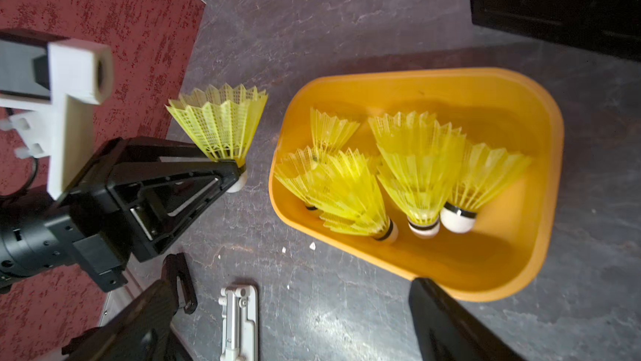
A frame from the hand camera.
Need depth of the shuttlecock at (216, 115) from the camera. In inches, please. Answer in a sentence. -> Relative to the camera, the shuttlecock at (216, 115) sits at a depth of 6.7 inches.
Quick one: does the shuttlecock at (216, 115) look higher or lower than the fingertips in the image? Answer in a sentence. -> In the image, the shuttlecock at (216, 115) appears higher than the fingertips.
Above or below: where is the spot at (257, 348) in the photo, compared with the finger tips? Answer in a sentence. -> The spot at (257, 348) appears below the finger tips in the photo.
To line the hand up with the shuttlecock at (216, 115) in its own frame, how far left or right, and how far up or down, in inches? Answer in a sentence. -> Aligning the claw with the shuttlecock at (216, 115) in the end effector's frame takes 2.0 inches to the left and 1.3 inches up.
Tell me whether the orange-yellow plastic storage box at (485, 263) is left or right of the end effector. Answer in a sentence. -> Compared with the jaws, the orange-yellow plastic storage box at (485, 263) is off to the right.
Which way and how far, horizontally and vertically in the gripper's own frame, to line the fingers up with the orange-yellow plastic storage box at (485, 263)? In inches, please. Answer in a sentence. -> Aligning the claw with the orange-yellow plastic storage box at (485, 263) in the end effector's frame takes 6.5 inches to the right and 3.4 inches down.
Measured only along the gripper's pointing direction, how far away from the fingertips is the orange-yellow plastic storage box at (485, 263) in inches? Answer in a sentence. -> The forward offset of the orange-yellow plastic storage box at (485, 263) from the gripper's fingertips along the gripper's axis is 3.5 inches.
